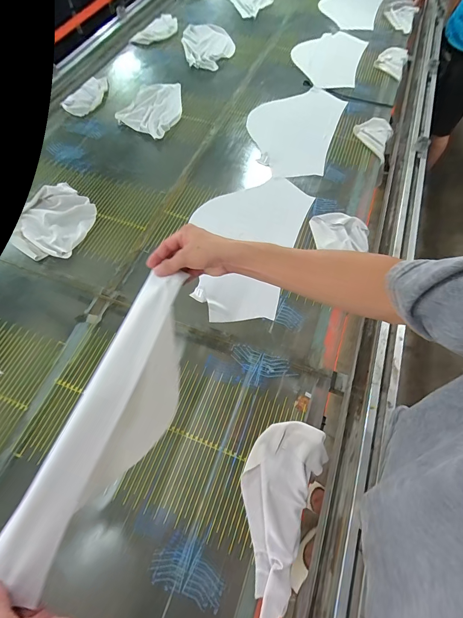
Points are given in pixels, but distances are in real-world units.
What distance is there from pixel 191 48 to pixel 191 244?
121.3 cm

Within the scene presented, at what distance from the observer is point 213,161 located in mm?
921

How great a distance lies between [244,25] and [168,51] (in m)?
0.413

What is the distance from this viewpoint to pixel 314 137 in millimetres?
1198

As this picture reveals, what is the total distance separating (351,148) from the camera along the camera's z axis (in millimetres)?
978

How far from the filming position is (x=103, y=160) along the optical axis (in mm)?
934

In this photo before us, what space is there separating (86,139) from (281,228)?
692mm

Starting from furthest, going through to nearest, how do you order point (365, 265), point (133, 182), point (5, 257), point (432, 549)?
point (133, 182) → point (5, 257) → point (365, 265) → point (432, 549)

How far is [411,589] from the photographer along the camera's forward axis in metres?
0.297

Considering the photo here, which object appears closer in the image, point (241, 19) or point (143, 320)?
point (143, 320)

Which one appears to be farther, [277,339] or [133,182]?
[133,182]

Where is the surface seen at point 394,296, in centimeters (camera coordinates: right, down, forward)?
(19.3, -1.5, 35.5)

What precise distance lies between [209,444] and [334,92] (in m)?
1.217

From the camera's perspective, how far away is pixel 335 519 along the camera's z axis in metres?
0.525

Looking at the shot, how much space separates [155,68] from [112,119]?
34.0cm

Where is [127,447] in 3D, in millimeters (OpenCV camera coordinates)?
(-182, 243, 530)

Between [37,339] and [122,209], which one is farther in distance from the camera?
[122,209]

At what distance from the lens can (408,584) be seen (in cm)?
30.3

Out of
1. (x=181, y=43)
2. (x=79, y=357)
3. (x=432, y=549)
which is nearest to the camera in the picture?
(x=432, y=549)

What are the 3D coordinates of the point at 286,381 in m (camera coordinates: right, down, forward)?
(0.116, 0.154, 0.636)

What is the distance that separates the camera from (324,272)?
40.7cm

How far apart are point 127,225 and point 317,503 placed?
1159 millimetres

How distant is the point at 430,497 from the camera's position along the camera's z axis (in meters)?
0.288
